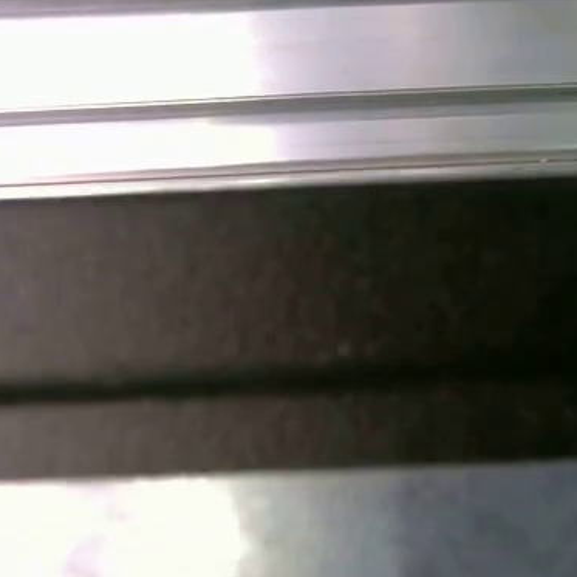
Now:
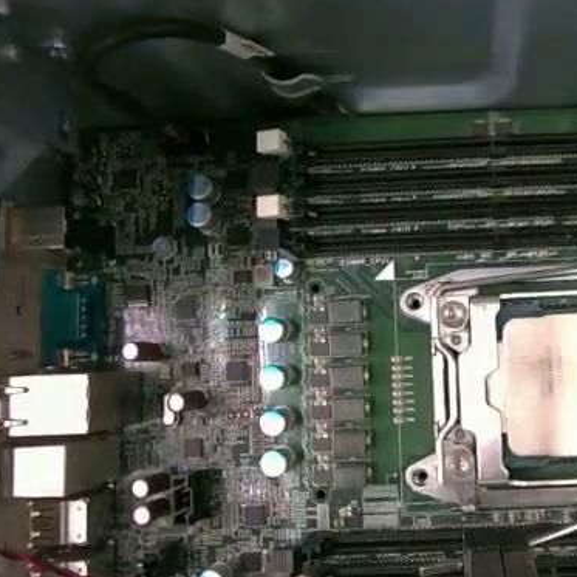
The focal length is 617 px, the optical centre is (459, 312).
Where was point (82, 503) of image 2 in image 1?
out of view
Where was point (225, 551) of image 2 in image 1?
out of view
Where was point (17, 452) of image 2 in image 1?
out of view
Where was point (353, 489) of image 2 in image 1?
out of view
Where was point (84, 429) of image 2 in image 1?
out of view
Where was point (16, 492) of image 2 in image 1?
out of view
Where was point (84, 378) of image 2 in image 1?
out of view
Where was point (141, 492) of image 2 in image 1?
out of view
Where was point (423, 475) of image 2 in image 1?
out of view
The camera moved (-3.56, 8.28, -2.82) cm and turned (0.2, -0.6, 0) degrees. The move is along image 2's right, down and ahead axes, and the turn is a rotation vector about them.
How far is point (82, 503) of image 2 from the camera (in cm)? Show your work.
In image 1: out of view, so can't triangulate
Depth ~ 18.1 cm
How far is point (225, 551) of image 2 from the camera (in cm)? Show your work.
In image 1: out of view, so can't triangulate
Depth ~ 19.4 cm
